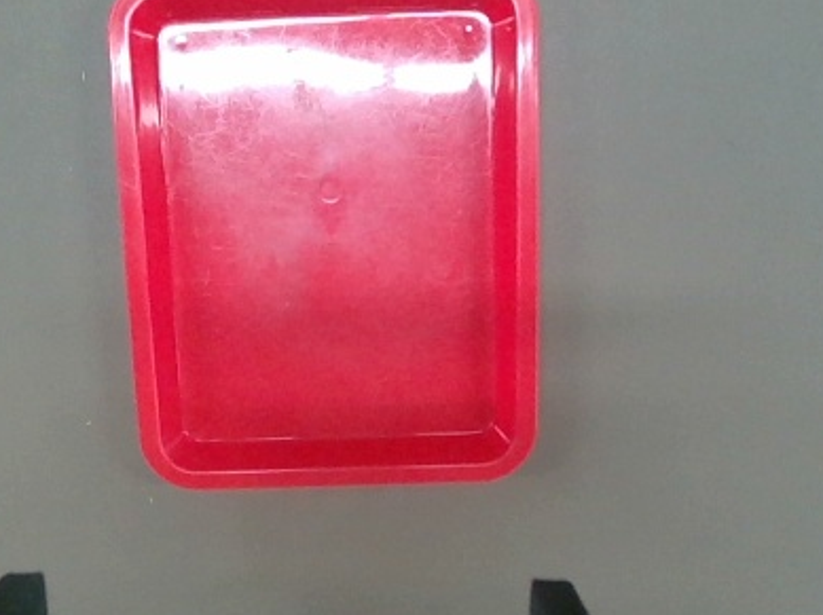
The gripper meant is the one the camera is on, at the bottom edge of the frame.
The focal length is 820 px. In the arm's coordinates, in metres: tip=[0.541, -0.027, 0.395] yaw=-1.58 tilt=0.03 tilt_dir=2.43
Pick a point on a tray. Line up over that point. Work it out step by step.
Tray: pixel (328, 125)
Where the gripper would land: (339, 306)
Offset right in the picture ≈ -0.005 m
Offset up in the picture ≈ 0.120 m
Picture right, in the arm's axes = (cos(yaw), sin(yaw)) = (cos(-1.58), sin(-1.58)) = (-0.009, -1.000)
Picture up, in the arm's axes = (-sin(yaw), cos(yaw)) = (1.000, -0.009)
Move = offset right * picture right + offset up * picture up = -0.005 * (-0.009, -1.000) + 0.120 * (1.000, -0.009) = (0.120, 0.004) m
Goal = tip + move = (0.541, -0.027) + (0.120, 0.004) = (0.661, -0.023) m
Length of the move = sqrt(0.120^2 + 0.004^2) = 0.120 m
Lined up to begin with (within 0.02 m)? 0.120 >= 0.02, so no
